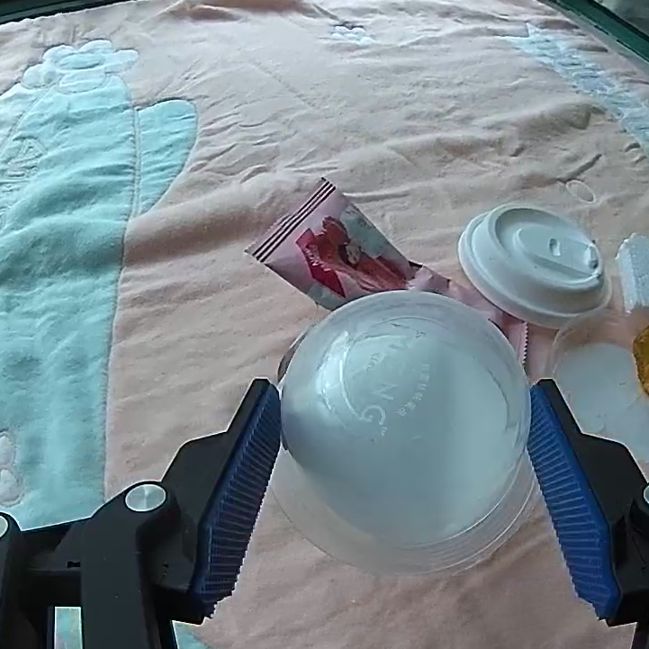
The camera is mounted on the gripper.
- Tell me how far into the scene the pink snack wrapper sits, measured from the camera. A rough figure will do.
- 24cm
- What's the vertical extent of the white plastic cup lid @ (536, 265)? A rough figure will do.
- 2cm
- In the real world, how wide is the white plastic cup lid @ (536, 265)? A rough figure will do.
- 9cm
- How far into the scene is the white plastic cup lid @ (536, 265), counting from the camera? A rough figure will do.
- 29cm
